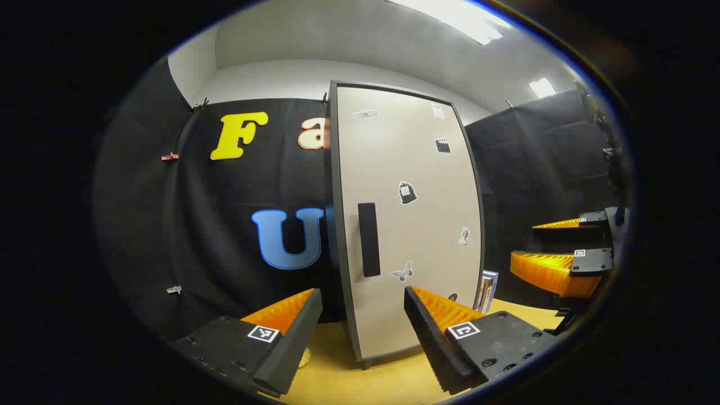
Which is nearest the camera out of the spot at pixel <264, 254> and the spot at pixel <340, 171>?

spot at pixel <340, 171>

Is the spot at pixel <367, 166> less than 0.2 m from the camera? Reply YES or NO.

NO.

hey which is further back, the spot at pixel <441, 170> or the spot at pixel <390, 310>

spot at pixel <441, 170>

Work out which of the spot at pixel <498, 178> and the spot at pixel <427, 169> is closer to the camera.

spot at pixel <427, 169>

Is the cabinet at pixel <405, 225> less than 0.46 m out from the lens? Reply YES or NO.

YES.

